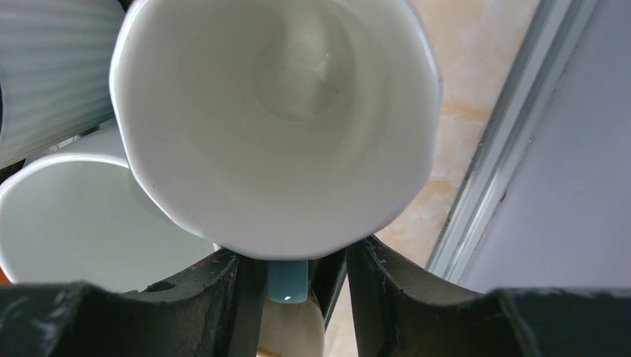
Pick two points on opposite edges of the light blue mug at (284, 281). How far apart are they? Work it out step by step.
Physical span ~ 1.5 cm
Edges: (268, 281), (308, 281)
Span in pixels = 308 - 268 = 40 px
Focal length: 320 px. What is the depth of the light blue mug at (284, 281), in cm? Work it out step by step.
Depth = focal length * physical span / span in pixels = 320 * 1.5 / 40 = 12.0 cm
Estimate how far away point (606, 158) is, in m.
0.176
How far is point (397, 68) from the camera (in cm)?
7.7
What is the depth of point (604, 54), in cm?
18.3
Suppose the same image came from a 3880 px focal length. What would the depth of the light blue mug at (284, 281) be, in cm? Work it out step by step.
Depth = focal length * physical span / span in pixels = 3880 * 1.5 / 40 = 145.5 cm
